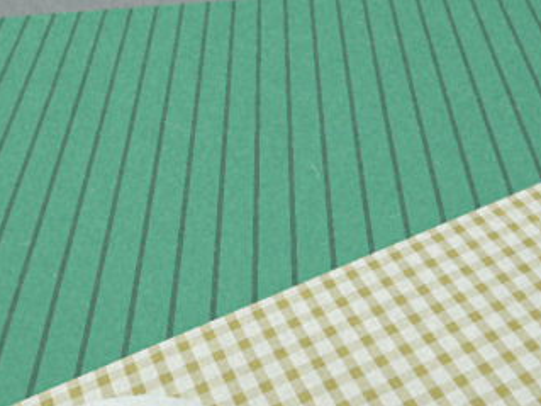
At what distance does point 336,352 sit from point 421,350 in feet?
0.099

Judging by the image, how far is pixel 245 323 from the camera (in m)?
0.264

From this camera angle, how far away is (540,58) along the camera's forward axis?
369 mm

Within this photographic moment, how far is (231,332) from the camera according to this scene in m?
0.262

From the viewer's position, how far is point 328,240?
0.957 ft

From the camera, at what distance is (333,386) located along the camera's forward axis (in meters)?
0.241

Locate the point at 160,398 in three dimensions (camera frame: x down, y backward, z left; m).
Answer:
(0.039, -0.142, 0.022)

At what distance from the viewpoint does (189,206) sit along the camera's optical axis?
315 millimetres

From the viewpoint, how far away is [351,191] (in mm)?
311

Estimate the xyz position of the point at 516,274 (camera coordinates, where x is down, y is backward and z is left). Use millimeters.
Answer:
(27, -267, -94)

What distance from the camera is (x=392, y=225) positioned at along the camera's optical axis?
0.964 ft

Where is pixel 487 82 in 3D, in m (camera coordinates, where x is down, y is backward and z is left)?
(-0.061, -0.358, -0.111)

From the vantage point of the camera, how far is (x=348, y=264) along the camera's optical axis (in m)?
0.280
